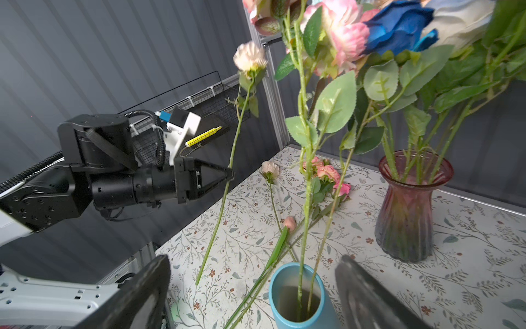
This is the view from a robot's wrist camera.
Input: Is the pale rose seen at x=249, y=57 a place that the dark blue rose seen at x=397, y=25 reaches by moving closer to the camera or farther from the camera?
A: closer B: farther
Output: B
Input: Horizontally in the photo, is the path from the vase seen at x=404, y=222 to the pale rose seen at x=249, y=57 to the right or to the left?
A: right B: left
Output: B
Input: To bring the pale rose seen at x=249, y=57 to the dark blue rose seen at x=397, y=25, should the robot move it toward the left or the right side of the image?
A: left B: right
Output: B
